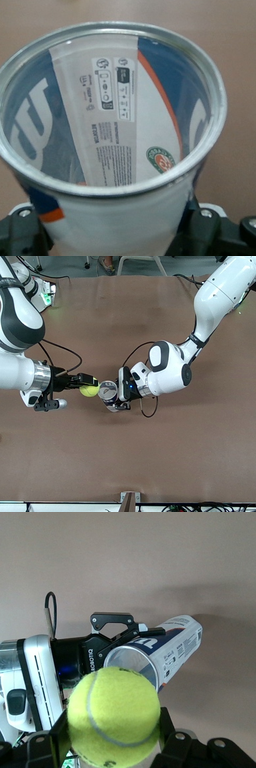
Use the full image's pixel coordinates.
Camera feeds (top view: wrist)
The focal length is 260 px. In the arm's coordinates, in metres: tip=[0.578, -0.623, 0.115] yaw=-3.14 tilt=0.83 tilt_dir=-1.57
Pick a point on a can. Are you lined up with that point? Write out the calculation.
Can: pixel (110, 137)
Where the gripper would land if lowered straight down: (129, 242)
Offset right in the picture ≈ -0.007 m
Offset up in the picture ≈ 0.030 m
Picture right, in the arm's axes = (cos(yaw), sin(yaw)) = (cos(-3.14), sin(-3.14)) = (-1.000, -0.002)
Picture up, in the arm's axes = (-sin(yaw), cos(yaw)) = (0.002, -1.000)
Move = offset right × picture right + offset up × picture up = -0.007 × (-1.000, -0.002) + 0.030 × (0.002, -1.000) = (0.007, -0.030) m
New position = tip + move = (0.578, -0.623) + (0.007, -0.030) = (0.585, -0.653) m
Distance to move = √(0.007² + (-0.030)²) = 0.031 m
Lined up (within 0.02 m)? 0.031 ≥ 0.02, so no
